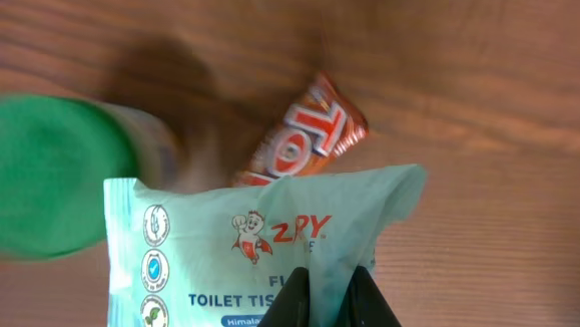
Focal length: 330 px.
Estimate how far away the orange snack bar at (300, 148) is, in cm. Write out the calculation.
Actual span: about 3.8 cm
Edges: (277, 127), (322, 168)
Span in the image = sqrt((322 - 277)^2 + (168 - 127)^2) = 61 px
Depth = focal length * actual span / span in the image = 330 * 3.8 / 61 = 20.6 cm
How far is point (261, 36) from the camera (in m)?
0.210
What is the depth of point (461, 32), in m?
0.225
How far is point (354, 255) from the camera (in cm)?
8.4
